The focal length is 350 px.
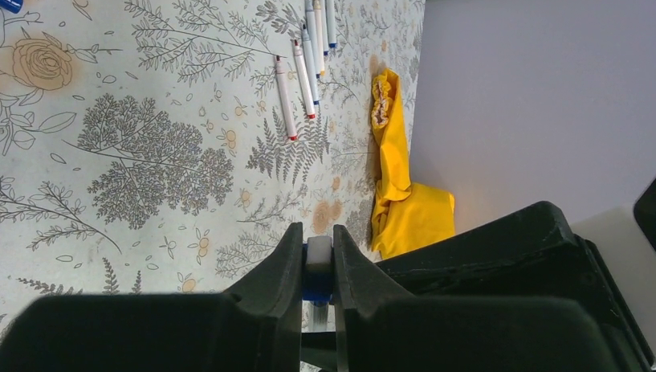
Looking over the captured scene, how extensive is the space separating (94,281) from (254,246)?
6.00 inches

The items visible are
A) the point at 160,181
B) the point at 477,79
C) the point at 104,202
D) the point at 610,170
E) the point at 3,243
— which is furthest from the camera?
the point at 477,79

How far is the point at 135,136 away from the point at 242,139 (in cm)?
10.3

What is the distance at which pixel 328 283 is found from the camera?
0.12m

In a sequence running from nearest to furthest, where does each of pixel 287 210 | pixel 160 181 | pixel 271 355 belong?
pixel 271 355, pixel 160 181, pixel 287 210

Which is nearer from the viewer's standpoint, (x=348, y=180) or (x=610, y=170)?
(x=348, y=180)

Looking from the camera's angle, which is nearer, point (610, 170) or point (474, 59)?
point (610, 170)

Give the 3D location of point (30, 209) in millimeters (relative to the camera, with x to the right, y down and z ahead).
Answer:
(-162, 13, 185)

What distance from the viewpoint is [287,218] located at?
0.40 metres

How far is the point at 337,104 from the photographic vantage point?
46.9 centimetres

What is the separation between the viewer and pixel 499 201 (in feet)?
2.43

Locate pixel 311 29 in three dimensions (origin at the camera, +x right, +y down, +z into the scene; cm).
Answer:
(-1.9, -17.5, 38.4)

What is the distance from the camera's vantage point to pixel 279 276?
8.7cm

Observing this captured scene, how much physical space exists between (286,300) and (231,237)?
0.868 feet

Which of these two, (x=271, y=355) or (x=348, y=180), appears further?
(x=348, y=180)

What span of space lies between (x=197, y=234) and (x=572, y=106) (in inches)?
28.67

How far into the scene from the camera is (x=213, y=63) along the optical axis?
281 mm

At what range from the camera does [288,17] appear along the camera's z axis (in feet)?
1.18

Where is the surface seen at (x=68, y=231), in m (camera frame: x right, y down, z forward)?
(-0.154, 0.027, 0.202)

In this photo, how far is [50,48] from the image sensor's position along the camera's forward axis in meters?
0.19

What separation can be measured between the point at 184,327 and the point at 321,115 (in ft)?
1.37

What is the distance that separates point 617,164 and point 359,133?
50.1 centimetres

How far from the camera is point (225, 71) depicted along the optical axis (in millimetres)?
293
